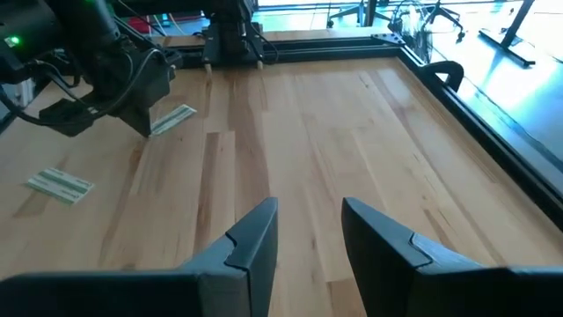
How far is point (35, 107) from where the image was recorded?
0.488 meters

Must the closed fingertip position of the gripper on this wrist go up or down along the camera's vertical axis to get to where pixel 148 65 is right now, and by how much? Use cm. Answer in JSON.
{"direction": "up", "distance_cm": 12.8}

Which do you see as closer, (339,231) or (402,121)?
(339,231)

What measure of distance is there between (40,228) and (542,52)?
11.922ft

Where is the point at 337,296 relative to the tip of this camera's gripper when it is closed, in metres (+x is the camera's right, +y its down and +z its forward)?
(0.037, 0.111, 0.160)

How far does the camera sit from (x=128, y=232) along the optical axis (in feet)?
1.040

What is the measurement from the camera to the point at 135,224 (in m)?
0.324

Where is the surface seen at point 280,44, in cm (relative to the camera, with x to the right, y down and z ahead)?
(-1.6, -25.9, 64.4)

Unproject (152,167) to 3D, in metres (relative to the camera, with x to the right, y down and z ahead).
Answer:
(-0.183, 0.011, 0.388)

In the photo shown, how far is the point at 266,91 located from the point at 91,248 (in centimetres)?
36.3

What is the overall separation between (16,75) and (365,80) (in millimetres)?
507

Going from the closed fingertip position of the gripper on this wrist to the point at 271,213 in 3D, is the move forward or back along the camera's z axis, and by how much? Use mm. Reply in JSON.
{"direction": "back", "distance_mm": 20}

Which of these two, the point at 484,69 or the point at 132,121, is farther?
the point at 484,69

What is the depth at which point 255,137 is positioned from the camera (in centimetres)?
43.5

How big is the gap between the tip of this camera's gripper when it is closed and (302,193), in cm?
24.9

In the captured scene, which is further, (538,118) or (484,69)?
(484,69)

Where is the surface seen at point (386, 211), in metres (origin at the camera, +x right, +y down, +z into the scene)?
(0.118, 0.062, 0.338)

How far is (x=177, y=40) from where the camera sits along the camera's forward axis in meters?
0.684

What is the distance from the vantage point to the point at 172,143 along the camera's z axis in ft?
1.396

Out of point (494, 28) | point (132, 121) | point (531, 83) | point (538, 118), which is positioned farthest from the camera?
point (494, 28)

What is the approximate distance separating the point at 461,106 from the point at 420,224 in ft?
0.825

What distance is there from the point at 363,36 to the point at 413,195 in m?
0.465

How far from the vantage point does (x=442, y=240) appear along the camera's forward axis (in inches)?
12.23

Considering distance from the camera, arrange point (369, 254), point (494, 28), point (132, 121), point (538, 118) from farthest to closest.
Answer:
point (494, 28) → point (538, 118) → point (132, 121) → point (369, 254)

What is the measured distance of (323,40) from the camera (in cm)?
65.7

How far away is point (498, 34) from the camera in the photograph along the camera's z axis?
2.874 metres

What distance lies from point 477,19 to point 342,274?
3945mm
